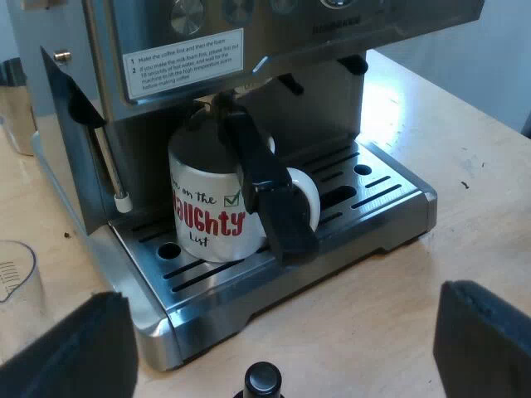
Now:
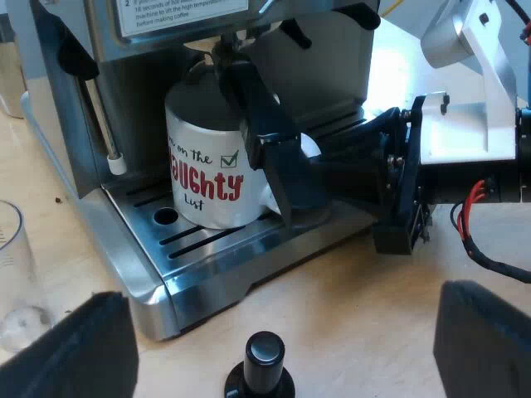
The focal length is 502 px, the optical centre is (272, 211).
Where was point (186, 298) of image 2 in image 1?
[188, 330]
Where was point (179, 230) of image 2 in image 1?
[182, 264]
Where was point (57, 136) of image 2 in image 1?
[67, 177]
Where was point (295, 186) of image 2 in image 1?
[287, 230]
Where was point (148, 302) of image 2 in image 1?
[153, 334]
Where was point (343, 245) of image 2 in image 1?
[339, 275]
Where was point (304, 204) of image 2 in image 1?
[295, 248]
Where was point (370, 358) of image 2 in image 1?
[365, 385]
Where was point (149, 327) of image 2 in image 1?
[153, 358]
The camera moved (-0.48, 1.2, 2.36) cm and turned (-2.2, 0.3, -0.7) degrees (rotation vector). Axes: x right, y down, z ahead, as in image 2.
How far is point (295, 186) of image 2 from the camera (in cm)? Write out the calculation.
In image 1: (287, 230)
Lens distortion: small
Corrected for the turn = (287, 230) rotated by (2.2, -0.3, 0.7) degrees = (284, 211)
Disparity in y = 211 - 186 = 25 px
Pixels from centre = 211 - 211 = 0 px
Depth = (focal length * move down - pixels from centre * move ahead) / disparity = (502 * 1.2 - 0 * 2.36) / 25 = (602.4 - 0) / 25 = 602.4 / 25 = 24.1 cm
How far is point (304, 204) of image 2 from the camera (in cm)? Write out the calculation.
In image 1: (295, 248)
Lens distortion: small
Corrected for the turn = (295, 248) rotated by (2.2, -0.3, 0.7) degrees = (292, 229)
Disparity in y = 229 - 204 = 25 px
Pixels from centre = 229 - 211 = 18 px
Depth = (focal length * move down - pixels from centre * move ahead) / disparity = (502 * 1.2 - 18 * 2.36) / 25 = (602.4 - 42.48) / 25 = 559.92 / 25 = 22.4 cm
